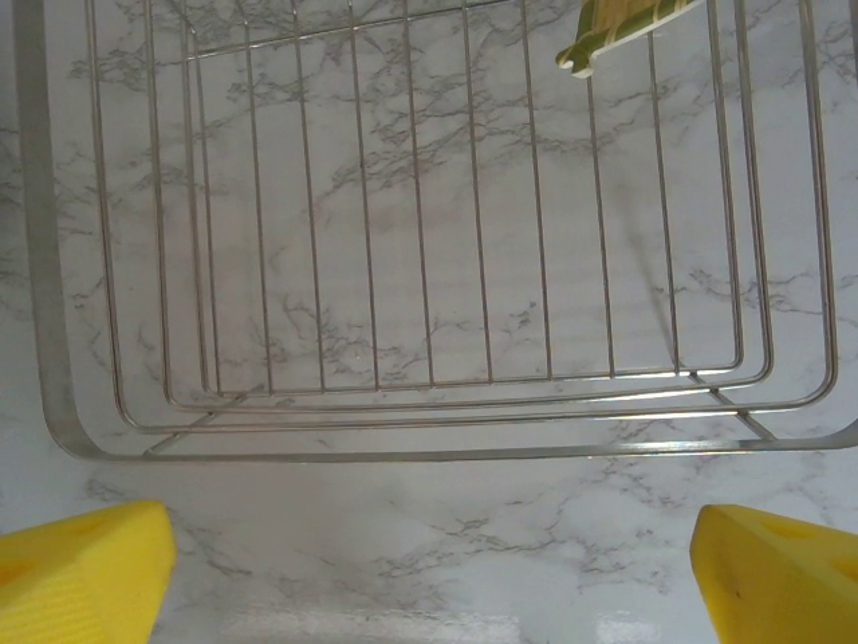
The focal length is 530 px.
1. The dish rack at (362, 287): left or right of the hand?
Left
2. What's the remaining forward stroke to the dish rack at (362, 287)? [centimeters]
Approx. 21.8 centimeters
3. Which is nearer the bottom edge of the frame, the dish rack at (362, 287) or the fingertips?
The fingertips
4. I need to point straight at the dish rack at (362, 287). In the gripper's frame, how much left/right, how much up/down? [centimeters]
4.1 centimeters left, then 3.6 centimeters down
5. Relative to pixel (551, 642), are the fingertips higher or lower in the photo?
Higher
